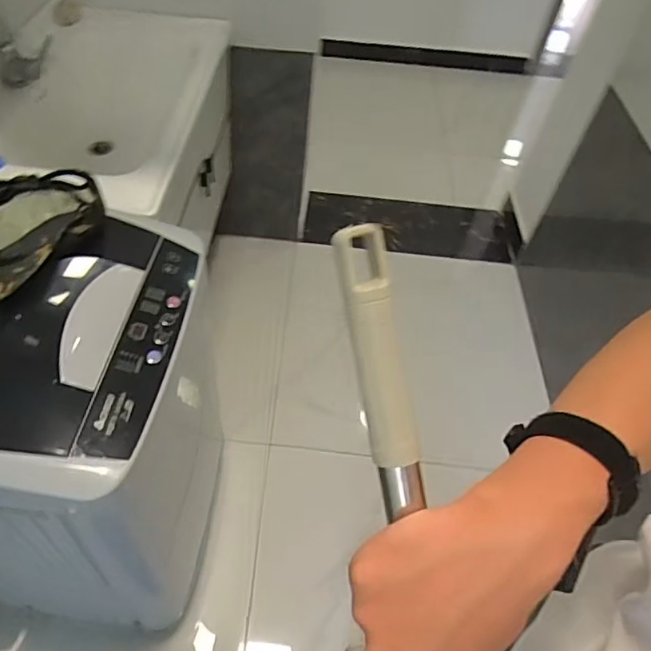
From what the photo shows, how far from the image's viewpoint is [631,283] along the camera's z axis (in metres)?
2.008

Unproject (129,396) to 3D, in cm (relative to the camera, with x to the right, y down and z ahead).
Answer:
(-24.3, 8.7, 67.1)

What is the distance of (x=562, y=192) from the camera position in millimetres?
1848

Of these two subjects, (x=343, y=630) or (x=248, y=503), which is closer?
(x=343, y=630)

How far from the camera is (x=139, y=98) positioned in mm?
1534

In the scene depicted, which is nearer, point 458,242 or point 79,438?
point 79,438

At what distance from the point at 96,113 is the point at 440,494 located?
1318 mm

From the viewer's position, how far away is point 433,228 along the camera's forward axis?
206.5 centimetres

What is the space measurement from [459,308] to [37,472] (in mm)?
1627

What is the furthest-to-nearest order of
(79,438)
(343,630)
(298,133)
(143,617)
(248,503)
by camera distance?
1. (298,133)
2. (248,503)
3. (343,630)
4. (143,617)
5. (79,438)

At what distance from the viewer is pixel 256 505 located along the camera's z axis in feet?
4.542

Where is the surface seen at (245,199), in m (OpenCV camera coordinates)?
(-0.271, -0.427, 1.810)

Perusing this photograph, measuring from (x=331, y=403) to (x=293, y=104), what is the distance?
859mm

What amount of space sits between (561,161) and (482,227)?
0.339 m

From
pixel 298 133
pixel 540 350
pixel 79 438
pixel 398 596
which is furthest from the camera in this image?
pixel 540 350

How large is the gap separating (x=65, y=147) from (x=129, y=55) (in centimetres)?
31.7

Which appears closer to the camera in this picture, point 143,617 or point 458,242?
point 143,617

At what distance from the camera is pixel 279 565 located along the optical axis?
1.334 metres

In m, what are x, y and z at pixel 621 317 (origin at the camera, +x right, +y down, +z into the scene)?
(1.005, -0.034, 1.975)

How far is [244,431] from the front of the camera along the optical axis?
1.448 metres

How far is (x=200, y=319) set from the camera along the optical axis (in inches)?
82.74

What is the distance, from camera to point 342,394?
1579mm

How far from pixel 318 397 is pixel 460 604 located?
4.183 ft
